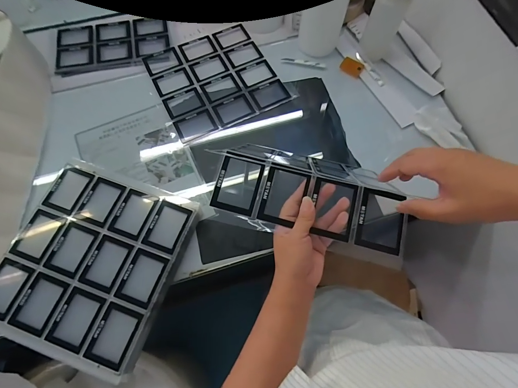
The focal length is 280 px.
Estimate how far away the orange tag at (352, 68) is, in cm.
70.0
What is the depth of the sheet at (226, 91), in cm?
67.7
